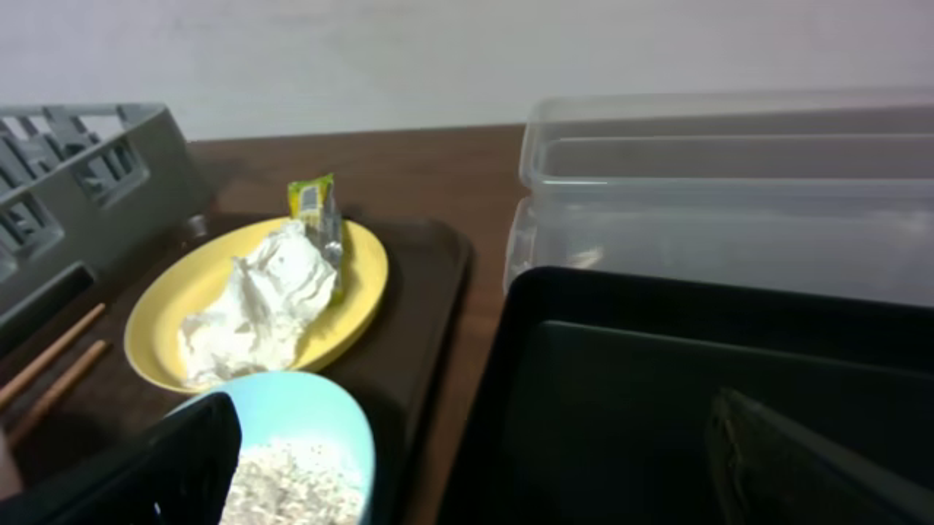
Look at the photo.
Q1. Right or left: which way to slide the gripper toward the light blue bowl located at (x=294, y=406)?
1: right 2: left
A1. 2: left

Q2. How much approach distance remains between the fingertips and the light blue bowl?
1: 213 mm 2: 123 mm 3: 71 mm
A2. 2: 123 mm

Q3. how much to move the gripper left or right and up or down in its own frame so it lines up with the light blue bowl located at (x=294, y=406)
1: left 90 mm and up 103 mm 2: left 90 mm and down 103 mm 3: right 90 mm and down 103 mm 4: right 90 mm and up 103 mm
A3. 2: left 90 mm and down 103 mm

